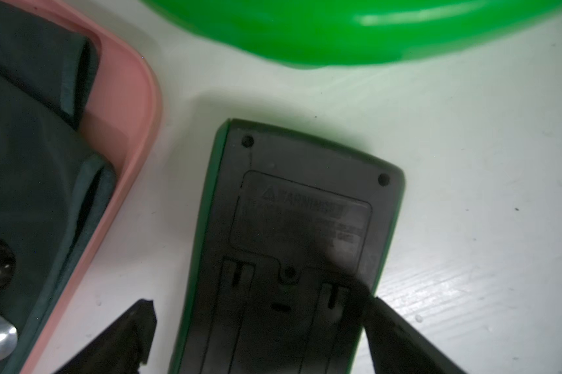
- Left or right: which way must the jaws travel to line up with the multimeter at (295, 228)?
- right
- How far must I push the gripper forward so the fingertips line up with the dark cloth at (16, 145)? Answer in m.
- approximately 0.061 m
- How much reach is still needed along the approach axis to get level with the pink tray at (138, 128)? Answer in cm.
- approximately 6.7 cm
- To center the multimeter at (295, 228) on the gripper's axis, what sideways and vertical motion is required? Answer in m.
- 0.015 m right / 0.032 m up
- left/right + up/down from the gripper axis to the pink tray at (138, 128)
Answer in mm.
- 71 mm left / 57 mm up
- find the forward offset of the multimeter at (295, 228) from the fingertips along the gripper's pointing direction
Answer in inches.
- approximately 0.4 in
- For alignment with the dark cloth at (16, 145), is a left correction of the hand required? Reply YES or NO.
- YES
